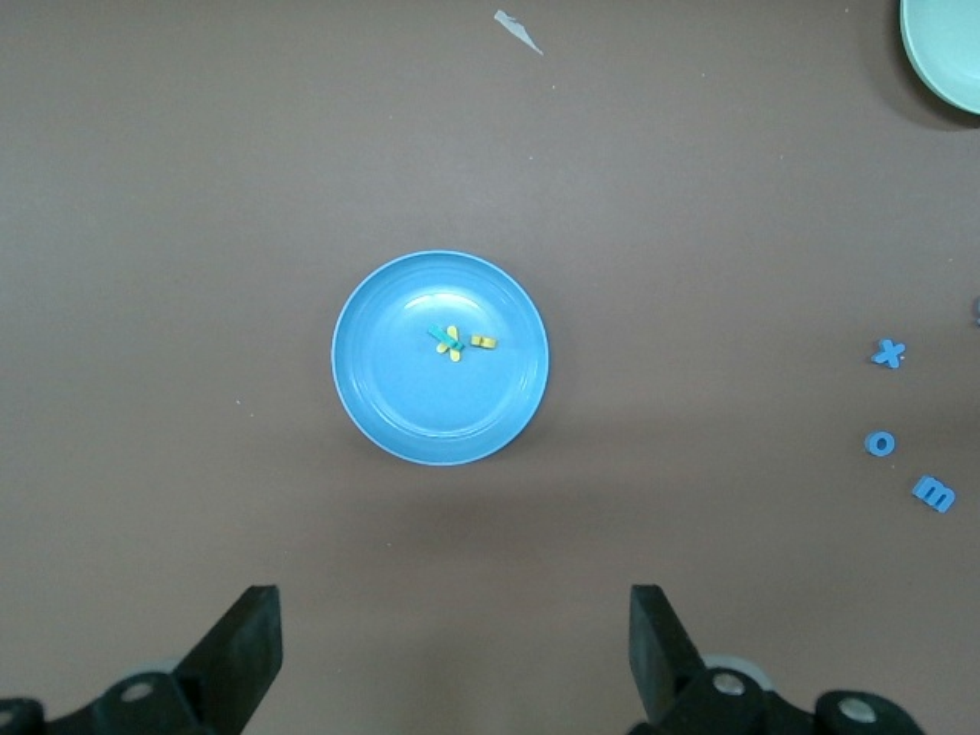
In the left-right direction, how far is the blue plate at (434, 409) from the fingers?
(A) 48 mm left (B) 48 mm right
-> (A)
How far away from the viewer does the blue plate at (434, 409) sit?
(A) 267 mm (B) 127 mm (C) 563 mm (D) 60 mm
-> (C)
